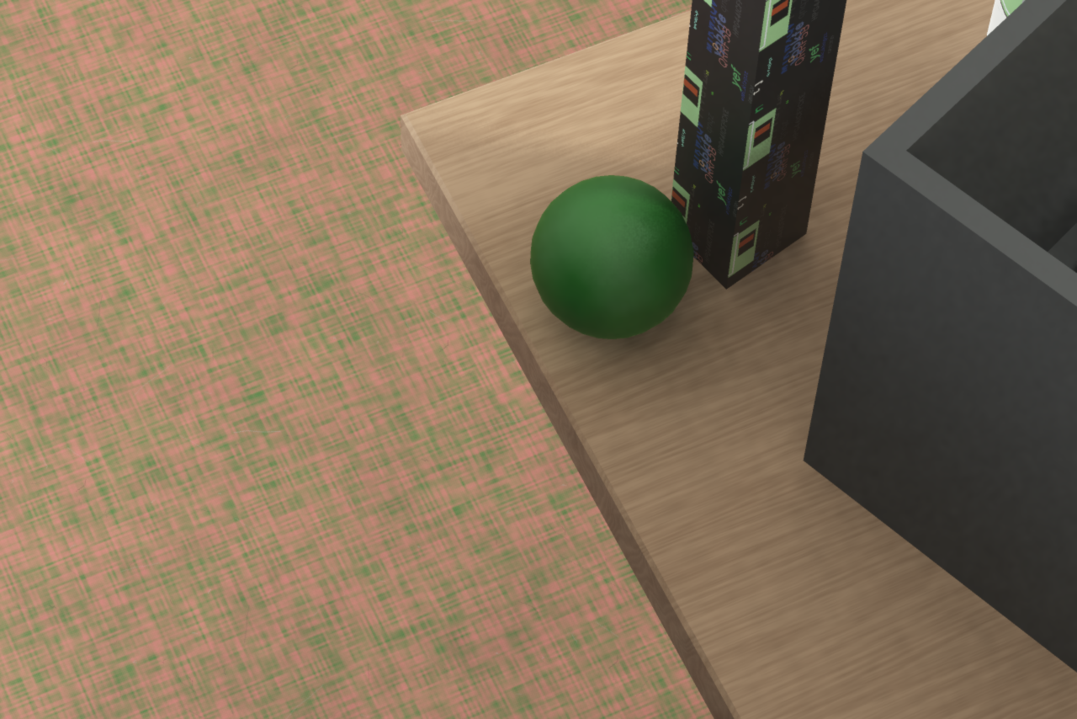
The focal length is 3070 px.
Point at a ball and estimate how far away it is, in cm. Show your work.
Location: (612, 257)
Endpoints: (575, 184), (648, 329)
Apparent span = √((648 - 575)² + (329 - 184)²) = 162 px
True span ≈ 6.7 cm
Depth = focal length · true span / apparent span = 3070 · 6.7 / 162 = 127.0 cm
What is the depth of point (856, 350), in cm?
119.4
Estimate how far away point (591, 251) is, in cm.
126.3
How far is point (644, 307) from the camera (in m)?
1.273
